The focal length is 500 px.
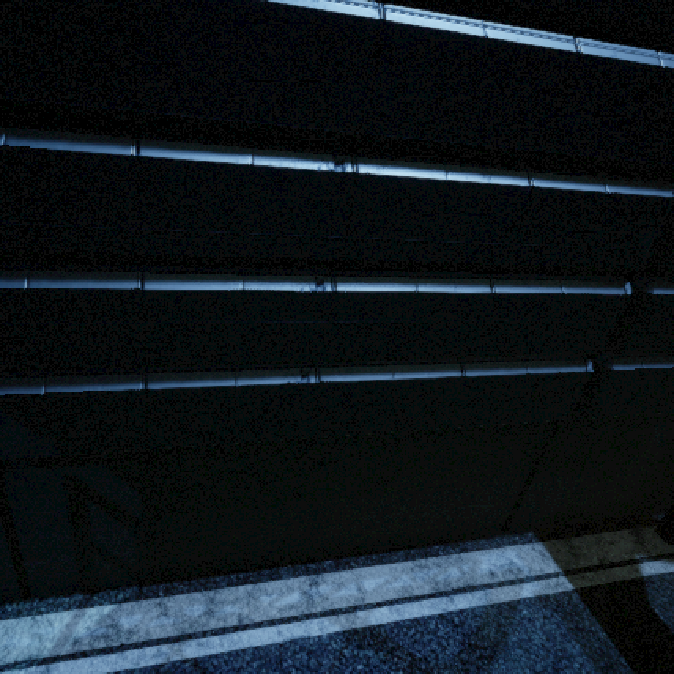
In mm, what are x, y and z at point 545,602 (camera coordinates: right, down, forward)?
(2590, 3322, 6568)

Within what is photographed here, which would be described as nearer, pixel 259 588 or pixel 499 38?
pixel 499 38

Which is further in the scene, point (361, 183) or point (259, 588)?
point (259, 588)

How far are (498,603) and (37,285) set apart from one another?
6254mm

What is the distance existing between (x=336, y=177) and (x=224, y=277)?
1127mm

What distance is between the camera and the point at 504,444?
6.20m

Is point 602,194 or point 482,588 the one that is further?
point 482,588

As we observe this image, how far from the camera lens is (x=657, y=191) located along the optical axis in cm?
456

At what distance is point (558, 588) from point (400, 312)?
15.7 ft

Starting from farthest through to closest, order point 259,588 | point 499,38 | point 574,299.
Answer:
point 259,588
point 574,299
point 499,38

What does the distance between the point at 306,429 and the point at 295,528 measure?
1.76 meters

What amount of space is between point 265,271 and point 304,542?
3693 millimetres

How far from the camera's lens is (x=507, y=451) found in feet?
20.6

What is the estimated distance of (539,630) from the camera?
6223mm

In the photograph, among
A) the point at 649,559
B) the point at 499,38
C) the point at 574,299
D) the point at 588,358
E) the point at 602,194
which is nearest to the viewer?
the point at 499,38

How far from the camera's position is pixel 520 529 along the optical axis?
7363 millimetres

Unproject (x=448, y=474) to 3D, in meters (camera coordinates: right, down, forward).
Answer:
(1.32, 1.65, 6.20)

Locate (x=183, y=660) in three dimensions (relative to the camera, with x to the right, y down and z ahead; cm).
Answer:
(-160, 334, 517)

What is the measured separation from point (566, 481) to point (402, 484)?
2.49m

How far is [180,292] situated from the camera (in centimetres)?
371

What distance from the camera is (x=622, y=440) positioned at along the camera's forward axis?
6.85 meters

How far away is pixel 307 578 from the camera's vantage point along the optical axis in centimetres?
621

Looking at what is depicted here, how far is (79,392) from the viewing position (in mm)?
3911
